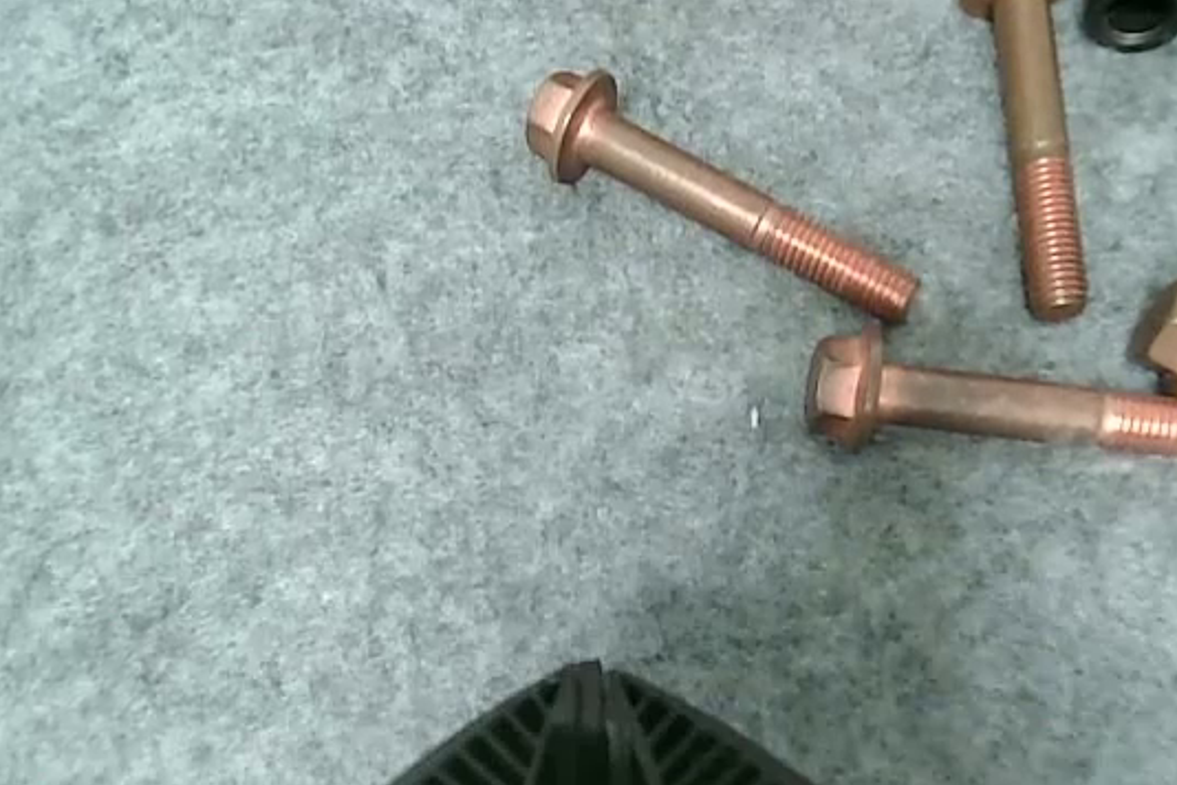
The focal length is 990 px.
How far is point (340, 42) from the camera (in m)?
0.20
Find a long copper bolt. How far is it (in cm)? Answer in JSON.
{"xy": [576, 133], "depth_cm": 17.5}
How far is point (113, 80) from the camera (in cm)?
20.1
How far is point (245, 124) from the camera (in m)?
0.20
